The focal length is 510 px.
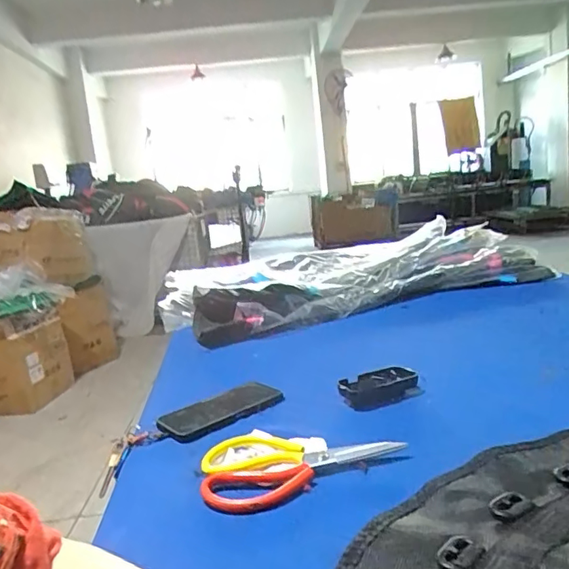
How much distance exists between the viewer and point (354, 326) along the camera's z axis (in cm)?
110.1

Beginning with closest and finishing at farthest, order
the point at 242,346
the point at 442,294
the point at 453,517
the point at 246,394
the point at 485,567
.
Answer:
the point at 485,567
the point at 453,517
the point at 246,394
the point at 242,346
the point at 442,294

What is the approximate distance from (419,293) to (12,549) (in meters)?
1.061

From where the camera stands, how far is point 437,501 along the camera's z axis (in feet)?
1.511

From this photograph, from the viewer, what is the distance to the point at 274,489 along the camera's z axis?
0.500 meters

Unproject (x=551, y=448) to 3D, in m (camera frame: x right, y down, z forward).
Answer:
(0.272, 0.167, 0.523)

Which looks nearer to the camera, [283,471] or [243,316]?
[283,471]

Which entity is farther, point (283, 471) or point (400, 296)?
point (400, 296)

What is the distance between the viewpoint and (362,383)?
0.698 m

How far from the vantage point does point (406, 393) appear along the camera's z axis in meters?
0.694

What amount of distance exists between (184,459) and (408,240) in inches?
50.31

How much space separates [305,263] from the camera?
150.0 cm

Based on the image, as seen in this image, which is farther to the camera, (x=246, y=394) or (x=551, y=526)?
(x=246, y=394)

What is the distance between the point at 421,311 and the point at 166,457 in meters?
0.747

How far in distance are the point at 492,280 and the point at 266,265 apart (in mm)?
605

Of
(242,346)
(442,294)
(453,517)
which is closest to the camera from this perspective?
(453,517)

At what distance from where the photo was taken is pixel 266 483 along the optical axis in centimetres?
50.9

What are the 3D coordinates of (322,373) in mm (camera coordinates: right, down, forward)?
(72, 172, 988)

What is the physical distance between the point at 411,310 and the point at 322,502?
757 millimetres

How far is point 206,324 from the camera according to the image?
1.195 m

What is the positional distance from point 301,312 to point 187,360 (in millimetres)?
264

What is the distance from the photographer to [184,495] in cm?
51.6

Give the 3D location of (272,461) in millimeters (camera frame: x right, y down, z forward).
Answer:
(-13, 186, 540)
